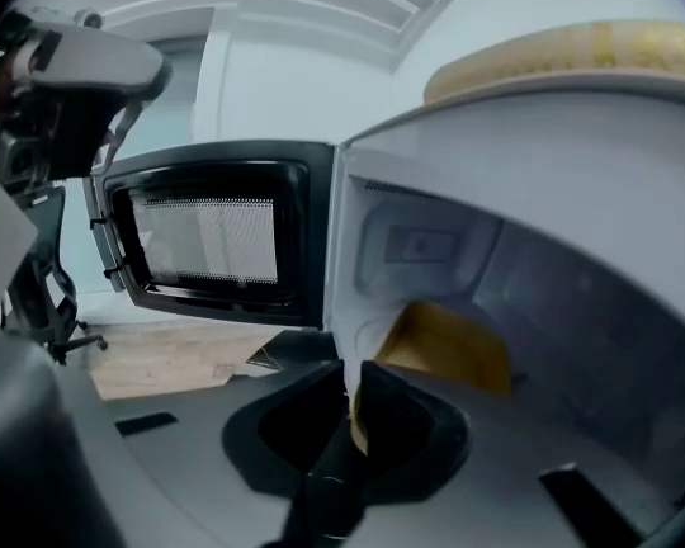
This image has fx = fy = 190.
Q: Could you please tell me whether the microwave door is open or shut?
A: The microwave door is open.
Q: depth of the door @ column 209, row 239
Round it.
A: about 8in
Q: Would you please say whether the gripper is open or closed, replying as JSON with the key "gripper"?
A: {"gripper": "closed"}
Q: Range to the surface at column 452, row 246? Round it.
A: about 11in
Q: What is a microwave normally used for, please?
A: Heating food
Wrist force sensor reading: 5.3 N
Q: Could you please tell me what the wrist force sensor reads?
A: 5.3 N
